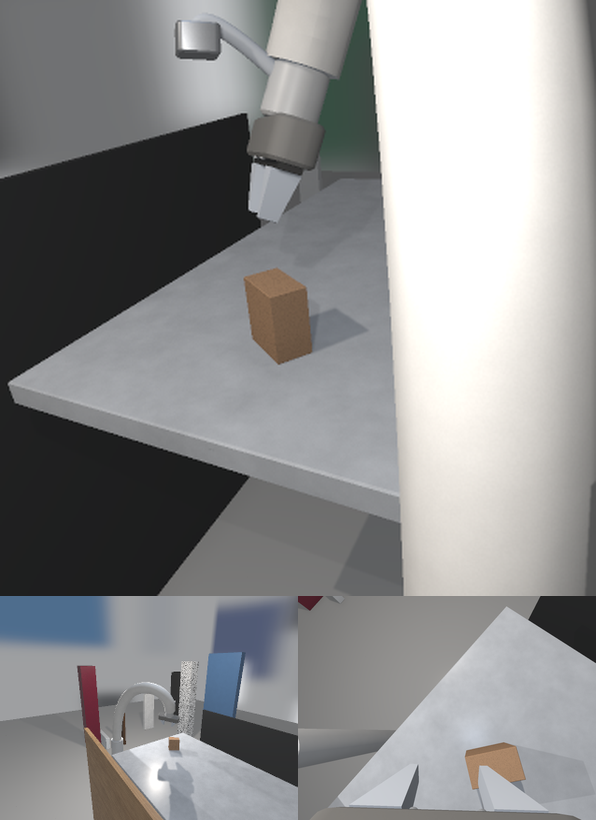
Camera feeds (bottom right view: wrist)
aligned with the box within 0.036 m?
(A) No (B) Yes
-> A
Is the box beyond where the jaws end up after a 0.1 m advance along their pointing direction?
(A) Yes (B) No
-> B
